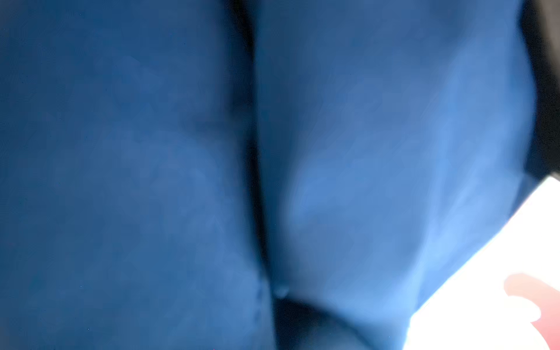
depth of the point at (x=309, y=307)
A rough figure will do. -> Roughly 9 centimeters
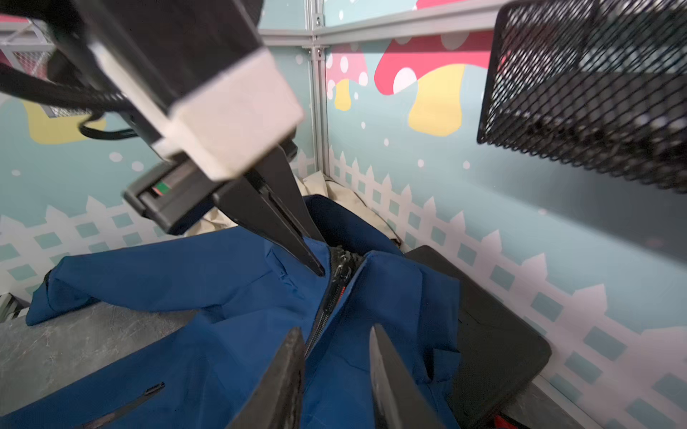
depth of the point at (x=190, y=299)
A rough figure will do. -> Roughly 39 centimeters
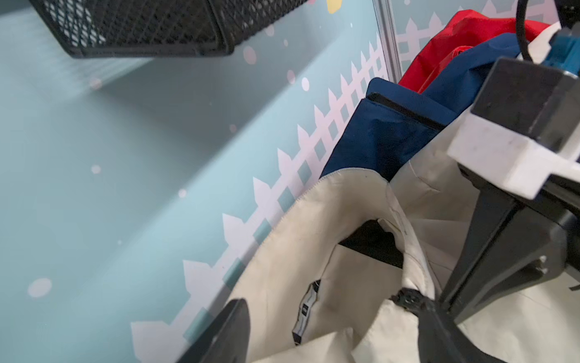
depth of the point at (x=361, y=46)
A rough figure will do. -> Roughly 62 centimeters
